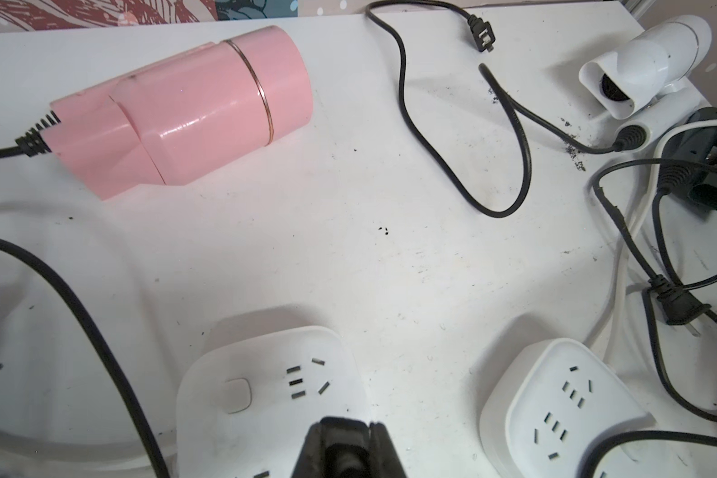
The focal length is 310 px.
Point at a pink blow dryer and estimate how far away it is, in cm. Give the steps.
Position in the image: (156, 127)
Opposite edges: (63, 163), (306, 72)
Span in the image = sqrt((306 - 63)^2 + (163 - 72)^2) = 259 px
Physical span: about 15.1 cm
Depth = focal length * physical span / span in the image = 310 * 15.1 / 259 = 18.1 cm
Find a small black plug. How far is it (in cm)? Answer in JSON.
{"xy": [683, 307], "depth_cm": 25.5}
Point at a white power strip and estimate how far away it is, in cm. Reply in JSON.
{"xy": [560, 401], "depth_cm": 19.0}
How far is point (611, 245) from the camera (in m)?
0.288
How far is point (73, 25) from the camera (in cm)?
28.2
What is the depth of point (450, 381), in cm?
21.3
